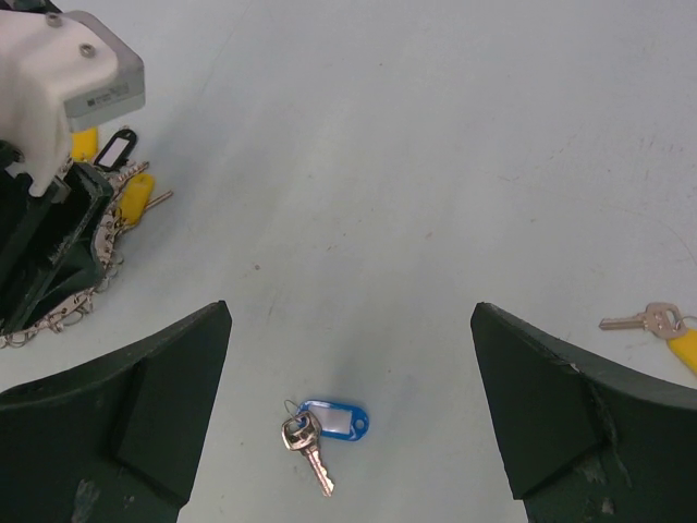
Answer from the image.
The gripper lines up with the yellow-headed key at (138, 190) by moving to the left.
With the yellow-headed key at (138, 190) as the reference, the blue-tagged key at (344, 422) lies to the right in the picture.
